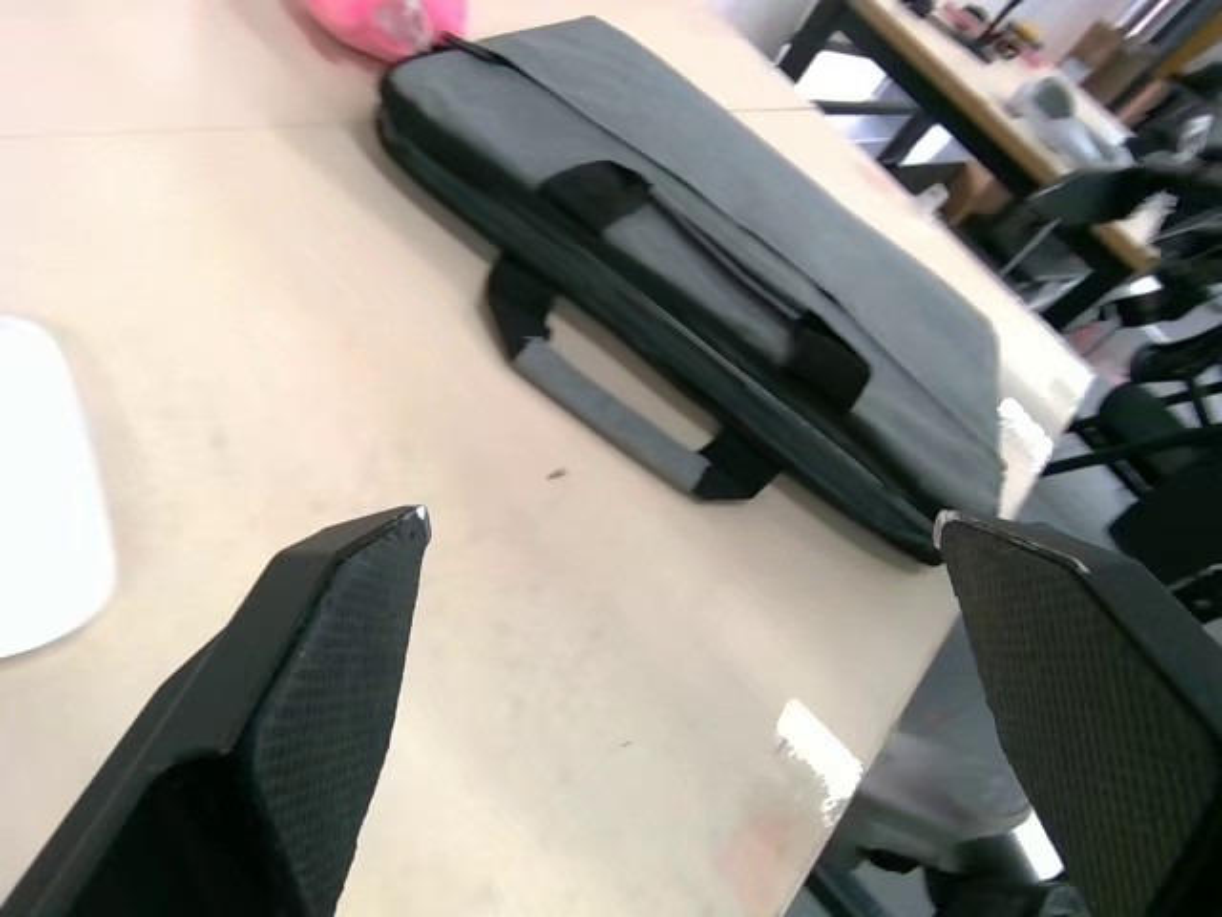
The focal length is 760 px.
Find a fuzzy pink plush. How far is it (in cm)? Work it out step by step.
Pixel: (392, 29)
Opposite edges: (329, 30), (463, 30)
Apparent span = 463 - 329 = 134 px
Physical span ≈ 7.5 cm
Distance from the camera = focal length · physical span / apparent span = 760 · 7.5 / 134 = 42.5 cm
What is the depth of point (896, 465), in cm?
34.9
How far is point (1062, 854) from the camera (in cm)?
7.4
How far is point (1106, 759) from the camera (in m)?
0.068
